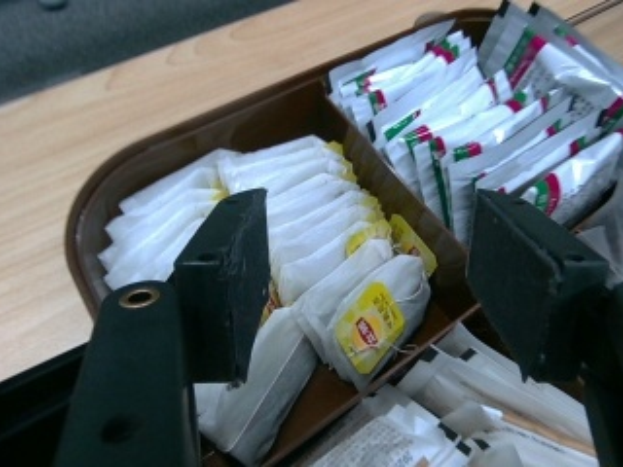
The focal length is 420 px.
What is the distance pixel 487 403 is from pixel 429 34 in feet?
0.588

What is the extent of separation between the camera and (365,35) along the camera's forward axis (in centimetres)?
30.6

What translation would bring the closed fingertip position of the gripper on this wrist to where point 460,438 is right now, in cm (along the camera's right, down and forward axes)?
(3.3, 6.8, 2.9)

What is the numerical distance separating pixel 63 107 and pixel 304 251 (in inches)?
7.40

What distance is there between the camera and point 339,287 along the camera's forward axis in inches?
6.91

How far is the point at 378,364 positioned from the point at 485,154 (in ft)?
0.321

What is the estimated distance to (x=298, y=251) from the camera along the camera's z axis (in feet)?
0.583

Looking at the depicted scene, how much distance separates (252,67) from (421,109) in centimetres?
13.7

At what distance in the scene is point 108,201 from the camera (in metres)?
0.173

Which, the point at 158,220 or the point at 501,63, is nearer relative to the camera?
the point at 158,220

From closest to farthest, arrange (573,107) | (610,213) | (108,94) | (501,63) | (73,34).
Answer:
(610,213)
(573,107)
(501,63)
(108,94)
(73,34)

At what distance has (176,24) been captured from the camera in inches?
48.91

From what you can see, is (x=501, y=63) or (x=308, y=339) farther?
(x=501, y=63)

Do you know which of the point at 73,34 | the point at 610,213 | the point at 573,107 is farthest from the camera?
the point at 73,34

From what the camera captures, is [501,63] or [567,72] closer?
[567,72]

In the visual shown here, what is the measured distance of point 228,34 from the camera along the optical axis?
0.301 meters

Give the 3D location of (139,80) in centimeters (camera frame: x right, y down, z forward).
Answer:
(-10.9, -9.7, 27.6)

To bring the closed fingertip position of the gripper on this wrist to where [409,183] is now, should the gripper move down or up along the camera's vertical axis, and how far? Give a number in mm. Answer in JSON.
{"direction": "up", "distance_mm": 25}

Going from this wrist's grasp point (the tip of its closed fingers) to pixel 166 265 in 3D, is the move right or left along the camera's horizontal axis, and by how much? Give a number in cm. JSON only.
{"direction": "left", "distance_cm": 7.5}

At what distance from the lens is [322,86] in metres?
0.202

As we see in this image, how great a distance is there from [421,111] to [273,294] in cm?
11.0

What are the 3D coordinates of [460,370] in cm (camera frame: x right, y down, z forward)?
(5.3, 4.9, 14.6)

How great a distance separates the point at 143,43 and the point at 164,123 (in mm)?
1113

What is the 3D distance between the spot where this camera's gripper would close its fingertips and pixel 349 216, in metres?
0.078

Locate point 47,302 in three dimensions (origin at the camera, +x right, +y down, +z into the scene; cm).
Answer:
(-12.3, 3.3, 20.6)

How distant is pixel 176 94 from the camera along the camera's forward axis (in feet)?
0.892

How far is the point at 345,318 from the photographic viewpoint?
16.8 cm
